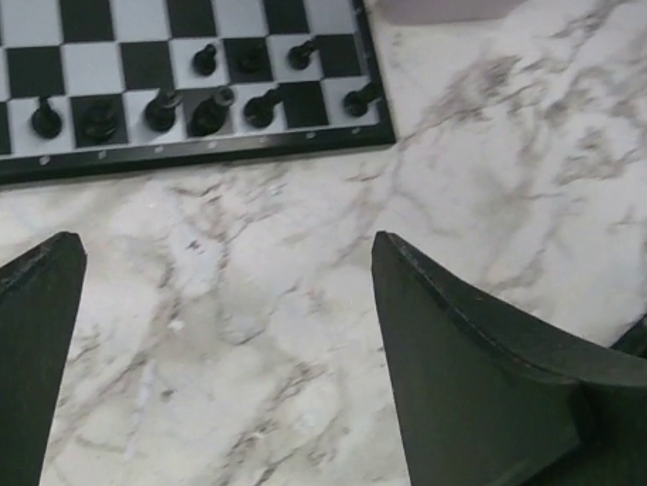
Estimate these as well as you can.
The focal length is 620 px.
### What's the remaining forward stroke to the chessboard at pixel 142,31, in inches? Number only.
8.6

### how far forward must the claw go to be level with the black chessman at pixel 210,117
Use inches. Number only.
6.8

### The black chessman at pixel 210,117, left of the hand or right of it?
left

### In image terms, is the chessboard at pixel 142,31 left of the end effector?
yes

